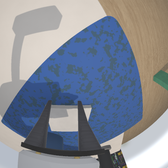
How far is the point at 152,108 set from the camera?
1.697 m

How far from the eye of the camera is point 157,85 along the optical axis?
48.64 inches

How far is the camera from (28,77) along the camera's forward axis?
0.089 m

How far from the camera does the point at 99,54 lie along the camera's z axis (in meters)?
0.094

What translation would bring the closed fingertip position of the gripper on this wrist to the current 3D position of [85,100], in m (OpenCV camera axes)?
(0.031, 0.002, 0.015)

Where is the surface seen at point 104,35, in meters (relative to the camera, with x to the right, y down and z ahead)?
(0.027, -0.061, 0.084)

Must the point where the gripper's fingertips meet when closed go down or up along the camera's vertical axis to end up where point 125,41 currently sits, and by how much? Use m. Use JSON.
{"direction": "up", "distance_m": 0.085}

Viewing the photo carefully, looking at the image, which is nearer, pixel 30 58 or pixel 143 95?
pixel 30 58

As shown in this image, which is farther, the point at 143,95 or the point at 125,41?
the point at 143,95

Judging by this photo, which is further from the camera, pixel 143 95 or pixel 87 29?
pixel 143 95

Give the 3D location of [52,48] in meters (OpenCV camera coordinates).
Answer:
(-0.036, -0.042, 0.081)

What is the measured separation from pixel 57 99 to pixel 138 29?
117.5 cm

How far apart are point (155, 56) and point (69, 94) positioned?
5.082ft

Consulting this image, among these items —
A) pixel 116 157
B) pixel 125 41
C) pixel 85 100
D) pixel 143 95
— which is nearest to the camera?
pixel 125 41

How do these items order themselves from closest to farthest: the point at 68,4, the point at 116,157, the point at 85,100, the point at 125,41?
the point at 68,4
the point at 125,41
the point at 85,100
the point at 116,157

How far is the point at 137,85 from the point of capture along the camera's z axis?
13.4 centimetres

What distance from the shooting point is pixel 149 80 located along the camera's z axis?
3.570 feet

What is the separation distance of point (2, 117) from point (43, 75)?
0.193 meters

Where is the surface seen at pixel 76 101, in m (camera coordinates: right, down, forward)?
(-0.011, 0.027, 0.121)

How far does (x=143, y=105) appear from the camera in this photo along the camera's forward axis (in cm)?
140.9

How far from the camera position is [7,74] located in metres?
0.077

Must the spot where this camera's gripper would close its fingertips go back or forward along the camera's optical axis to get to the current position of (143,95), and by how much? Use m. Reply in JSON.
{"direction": "forward", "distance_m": 1.110}

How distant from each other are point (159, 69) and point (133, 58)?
174.8cm

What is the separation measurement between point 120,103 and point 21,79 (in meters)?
0.182

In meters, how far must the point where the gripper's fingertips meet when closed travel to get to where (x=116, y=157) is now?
0.858

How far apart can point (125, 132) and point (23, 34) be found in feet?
9.627

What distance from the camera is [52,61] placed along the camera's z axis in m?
0.087
